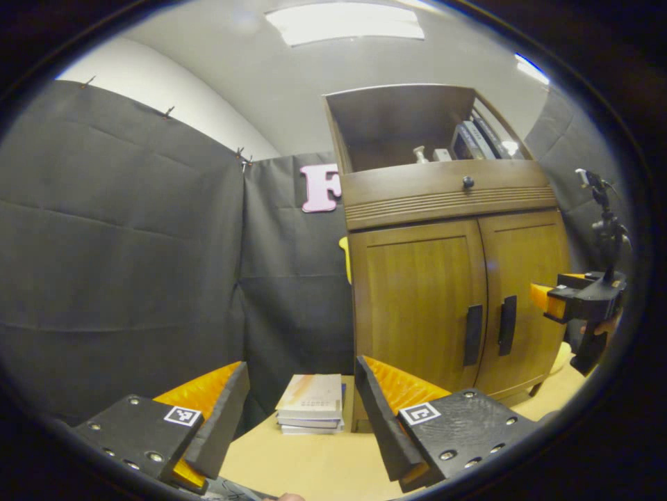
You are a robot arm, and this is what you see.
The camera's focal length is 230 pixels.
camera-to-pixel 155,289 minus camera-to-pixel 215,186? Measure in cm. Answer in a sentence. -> I'd say -41.0 cm.
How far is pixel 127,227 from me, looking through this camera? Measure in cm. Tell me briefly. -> 51.4 cm, roughly.
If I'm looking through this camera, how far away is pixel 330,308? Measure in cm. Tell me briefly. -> Around 104.1 cm.
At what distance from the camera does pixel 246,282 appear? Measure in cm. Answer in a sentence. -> The camera is 103.9 cm from pixel 246,282.
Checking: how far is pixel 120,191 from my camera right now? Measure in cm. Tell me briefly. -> Maybe 48.4 cm.
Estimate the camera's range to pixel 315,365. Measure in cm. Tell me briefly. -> 99.4 cm, roughly.
